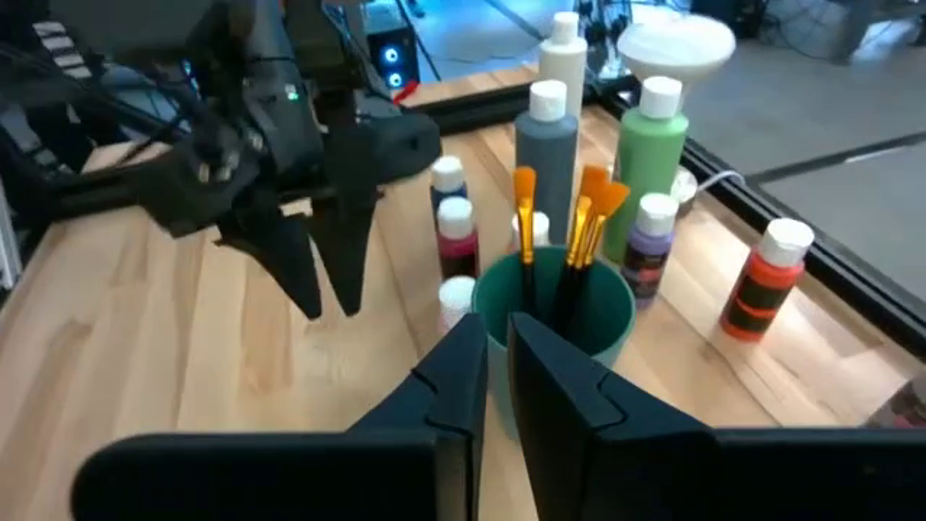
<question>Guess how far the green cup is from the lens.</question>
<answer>27.2 centimeters</answer>
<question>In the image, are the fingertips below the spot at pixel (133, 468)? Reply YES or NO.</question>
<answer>NO</answer>
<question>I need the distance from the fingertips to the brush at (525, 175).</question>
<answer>15.9 centimeters</answer>
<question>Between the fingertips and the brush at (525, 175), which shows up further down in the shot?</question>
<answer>the fingertips</answer>
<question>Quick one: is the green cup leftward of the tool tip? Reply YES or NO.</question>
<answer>NO</answer>
